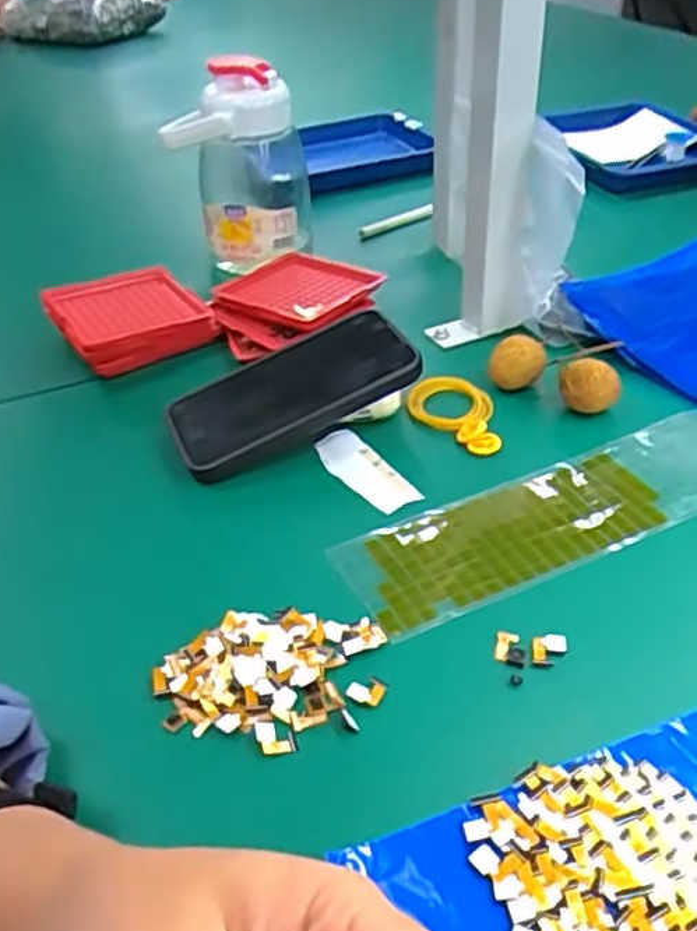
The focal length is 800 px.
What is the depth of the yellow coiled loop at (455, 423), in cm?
53.3
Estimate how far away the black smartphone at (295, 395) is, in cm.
51.3
